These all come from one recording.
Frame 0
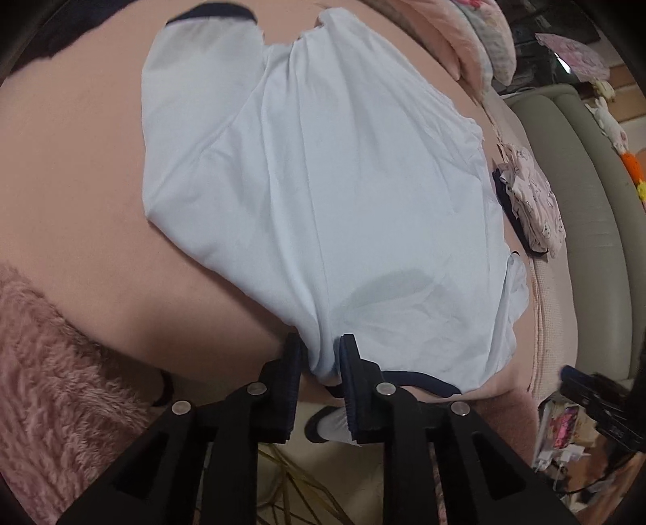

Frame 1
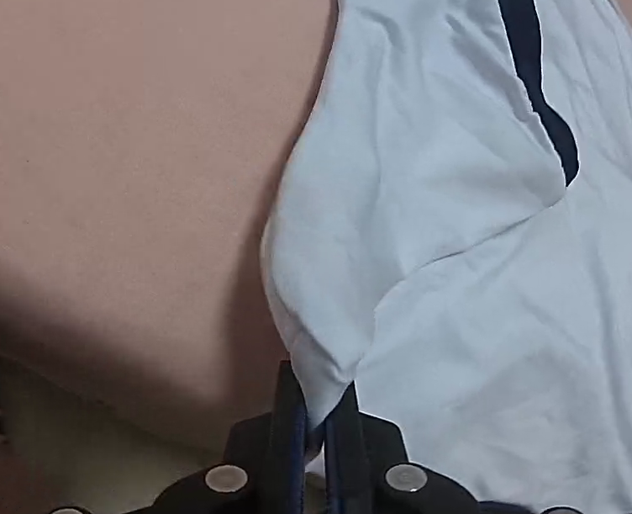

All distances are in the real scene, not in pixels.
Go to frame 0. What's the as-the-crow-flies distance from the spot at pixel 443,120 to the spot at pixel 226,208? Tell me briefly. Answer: ~33.6 cm
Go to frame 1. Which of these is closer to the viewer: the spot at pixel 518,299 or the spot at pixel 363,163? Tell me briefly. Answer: Should be the spot at pixel 363,163.
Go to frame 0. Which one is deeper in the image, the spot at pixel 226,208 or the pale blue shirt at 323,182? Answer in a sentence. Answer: The pale blue shirt at 323,182 lies farther out.
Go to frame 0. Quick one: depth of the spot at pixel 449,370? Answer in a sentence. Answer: The spot at pixel 449,370 sits about 17.6 cm away.
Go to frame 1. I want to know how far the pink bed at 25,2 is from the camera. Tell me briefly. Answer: About 11.0 cm from the camera.
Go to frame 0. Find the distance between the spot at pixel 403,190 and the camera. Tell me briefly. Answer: Looks like 17.3 cm.
